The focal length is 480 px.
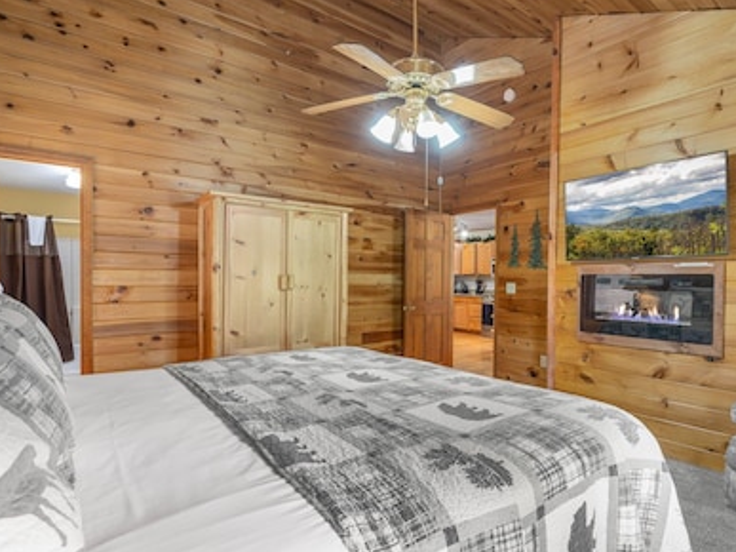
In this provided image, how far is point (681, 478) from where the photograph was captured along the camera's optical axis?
266 cm

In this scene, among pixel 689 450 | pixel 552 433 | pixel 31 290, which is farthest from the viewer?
pixel 31 290

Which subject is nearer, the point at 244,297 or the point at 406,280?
the point at 244,297

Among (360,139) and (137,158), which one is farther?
(360,139)

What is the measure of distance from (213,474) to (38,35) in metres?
3.90

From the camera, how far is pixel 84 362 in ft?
12.7

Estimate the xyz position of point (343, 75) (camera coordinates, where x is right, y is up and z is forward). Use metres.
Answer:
(-0.19, 2.00, 5.09)

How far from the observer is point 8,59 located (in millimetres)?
3754

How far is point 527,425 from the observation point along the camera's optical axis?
4.42 feet

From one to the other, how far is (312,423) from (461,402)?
1.74ft

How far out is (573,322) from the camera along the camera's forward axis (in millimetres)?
3678

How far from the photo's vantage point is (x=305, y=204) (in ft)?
14.2

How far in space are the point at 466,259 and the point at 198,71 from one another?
6.46 metres

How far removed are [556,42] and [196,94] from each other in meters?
3.00

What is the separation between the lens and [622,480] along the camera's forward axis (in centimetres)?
129

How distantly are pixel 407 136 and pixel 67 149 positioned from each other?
8.43 ft

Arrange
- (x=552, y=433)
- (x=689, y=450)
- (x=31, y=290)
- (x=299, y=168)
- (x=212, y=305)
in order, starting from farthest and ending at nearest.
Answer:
1. (x=31, y=290)
2. (x=299, y=168)
3. (x=212, y=305)
4. (x=689, y=450)
5. (x=552, y=433)

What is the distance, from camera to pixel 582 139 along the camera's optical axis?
3.67 metres

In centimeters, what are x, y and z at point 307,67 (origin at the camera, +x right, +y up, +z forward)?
(-52, 197, 487)

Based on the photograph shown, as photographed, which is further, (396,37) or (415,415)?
(396,37)

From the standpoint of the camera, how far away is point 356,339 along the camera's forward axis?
16.8 ft

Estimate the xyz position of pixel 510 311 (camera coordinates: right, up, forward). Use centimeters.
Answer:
(158, -39, 502)

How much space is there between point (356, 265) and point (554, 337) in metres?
2.24
